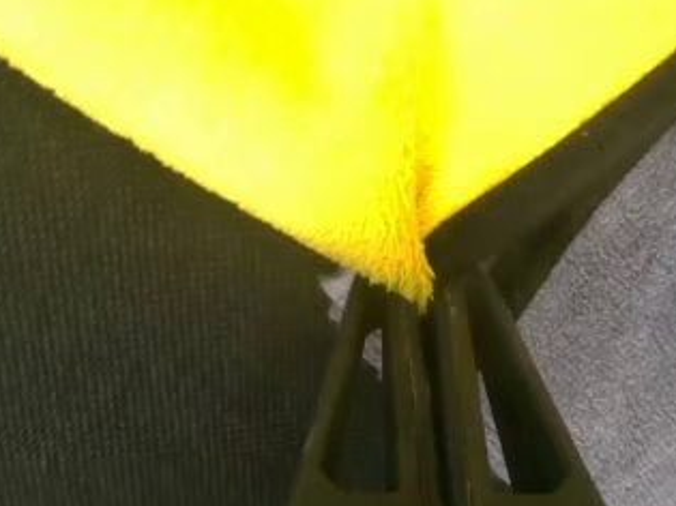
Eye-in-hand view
1. Quick one: depth of point (106, 468)? (in centimeters) Leave out the unit.
14.4
2. Tell me how far into the scene point (7, 183) sits, measured from the camera. (in centimeters) Leave out the unit.
12.9
3. Point (398, 228) is less than 16 centimetres from camera, true? True or false?
true
4. Estimate the real-world distance between point (468, 204) and point (106, 468). (in centimeters) Leave out the unit.
9.2
5. is the camera less than 5 centimetres away from point (468, 204)
True or false?
false
6. how far apart point (398, 228) and point (301, 144)
(in centimeters) Leave out the unit.
2.3
7. Quick sanity check: point (301, 144) more than 26 centimetres out from the camera? True or false?
false
8. I need the actual distance from point (252, 20) to point (368, 166), not the on-screen one. (in centimeters) Leave out the unit.
3.3
